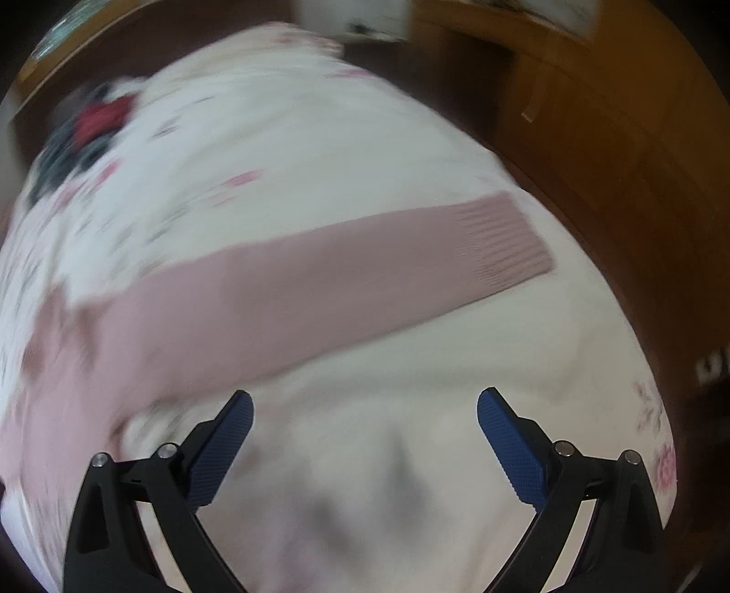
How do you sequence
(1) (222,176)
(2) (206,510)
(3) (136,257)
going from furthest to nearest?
(1) (222,176) → (3) (136,257) → (2) (206,510)

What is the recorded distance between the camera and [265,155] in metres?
0.310

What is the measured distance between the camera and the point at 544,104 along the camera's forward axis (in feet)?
2.409

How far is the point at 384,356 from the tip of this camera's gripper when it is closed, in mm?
66

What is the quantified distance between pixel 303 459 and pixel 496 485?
5.36 inches

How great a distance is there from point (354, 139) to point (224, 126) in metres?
0.258

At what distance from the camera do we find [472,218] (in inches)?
9.92

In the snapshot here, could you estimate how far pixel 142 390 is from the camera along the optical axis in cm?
18.1

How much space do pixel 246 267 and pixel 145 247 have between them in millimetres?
168

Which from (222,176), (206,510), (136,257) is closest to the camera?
(206,510)

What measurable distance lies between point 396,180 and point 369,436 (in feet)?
0.818

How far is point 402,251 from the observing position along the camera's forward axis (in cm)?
23.4

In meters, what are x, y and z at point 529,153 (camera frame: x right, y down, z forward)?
(0.712, -0.680, 0.936)

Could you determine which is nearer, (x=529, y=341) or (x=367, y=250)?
(x=529, y=341)

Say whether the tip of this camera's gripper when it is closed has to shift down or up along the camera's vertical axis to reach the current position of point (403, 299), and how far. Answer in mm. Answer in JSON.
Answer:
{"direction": "up", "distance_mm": 43}

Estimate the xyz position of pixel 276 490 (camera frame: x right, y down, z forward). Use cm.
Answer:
(-6.2, 12.5, 15.6)

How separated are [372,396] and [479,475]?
96 millimetres

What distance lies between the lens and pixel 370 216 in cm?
25.3

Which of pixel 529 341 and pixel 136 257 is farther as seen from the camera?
pixel 136 257

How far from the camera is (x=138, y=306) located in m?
0.223

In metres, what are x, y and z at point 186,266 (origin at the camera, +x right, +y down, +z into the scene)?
(-0.182, -0.042, 0.236)

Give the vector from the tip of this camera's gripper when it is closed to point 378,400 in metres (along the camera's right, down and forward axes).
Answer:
(0.007, 0.026, 0.054)

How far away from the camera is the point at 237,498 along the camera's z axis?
152 millimetres

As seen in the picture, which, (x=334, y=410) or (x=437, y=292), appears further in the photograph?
(x=437, y=292)

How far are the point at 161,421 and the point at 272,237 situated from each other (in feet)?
0.649

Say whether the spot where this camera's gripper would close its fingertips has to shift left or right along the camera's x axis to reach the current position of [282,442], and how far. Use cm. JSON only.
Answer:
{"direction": "left", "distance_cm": 6.0}

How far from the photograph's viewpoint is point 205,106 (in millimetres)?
429
